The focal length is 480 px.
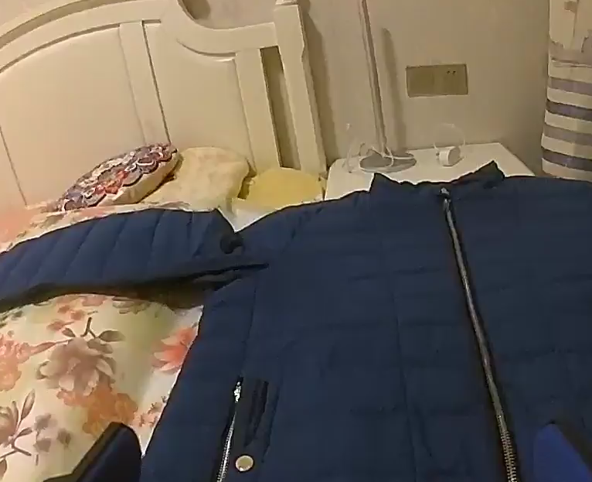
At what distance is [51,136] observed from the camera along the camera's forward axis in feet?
4.640

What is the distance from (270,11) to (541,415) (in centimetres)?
122.6

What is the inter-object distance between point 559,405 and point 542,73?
1.197 meters

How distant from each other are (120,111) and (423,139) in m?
0.906

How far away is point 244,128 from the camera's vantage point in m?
1.339

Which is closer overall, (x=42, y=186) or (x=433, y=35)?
(x=433, y=35)

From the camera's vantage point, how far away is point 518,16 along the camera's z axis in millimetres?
1134

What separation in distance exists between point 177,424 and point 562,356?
13.08 inches

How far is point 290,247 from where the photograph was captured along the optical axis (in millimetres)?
560

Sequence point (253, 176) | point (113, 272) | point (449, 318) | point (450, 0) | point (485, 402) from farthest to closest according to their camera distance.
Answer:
point (253, 176) > point (450, 0) > point (113, 272) > point (449, 318) > point (485, 402)

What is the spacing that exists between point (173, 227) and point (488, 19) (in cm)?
107.6

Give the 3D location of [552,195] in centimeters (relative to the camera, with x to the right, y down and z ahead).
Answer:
(33.9, -6.8, 57.1)

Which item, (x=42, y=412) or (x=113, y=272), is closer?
(x=42, y=412)

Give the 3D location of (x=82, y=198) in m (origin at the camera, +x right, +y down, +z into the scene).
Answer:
(-0.525, -0.114, 1.090)

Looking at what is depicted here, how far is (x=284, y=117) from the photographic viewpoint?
4.349 feet

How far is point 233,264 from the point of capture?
1.704 ft

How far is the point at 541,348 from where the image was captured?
359mm

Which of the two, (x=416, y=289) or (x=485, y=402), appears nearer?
(x=485, y=402)

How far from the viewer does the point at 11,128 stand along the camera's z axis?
4.638 ft

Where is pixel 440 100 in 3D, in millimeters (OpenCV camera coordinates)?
(403, -407, 1280)

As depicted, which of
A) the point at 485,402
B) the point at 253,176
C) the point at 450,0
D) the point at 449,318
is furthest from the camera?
the point at 253,176

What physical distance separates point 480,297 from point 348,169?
0.890 meters

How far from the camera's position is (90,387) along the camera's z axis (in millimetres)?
381
